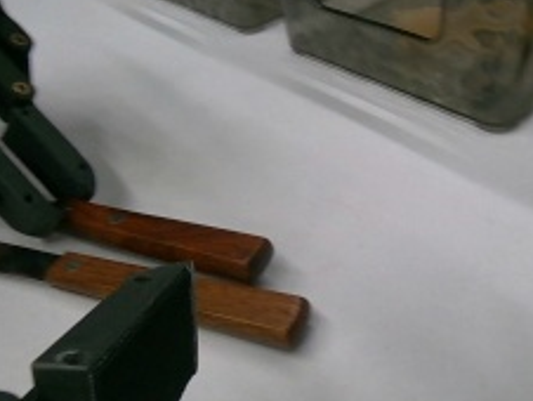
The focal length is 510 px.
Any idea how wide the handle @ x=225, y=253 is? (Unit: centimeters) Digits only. 1.4
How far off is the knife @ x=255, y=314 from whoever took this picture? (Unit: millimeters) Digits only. 154
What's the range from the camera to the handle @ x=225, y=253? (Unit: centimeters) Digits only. 17.1
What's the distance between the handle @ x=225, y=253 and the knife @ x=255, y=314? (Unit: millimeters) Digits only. 28
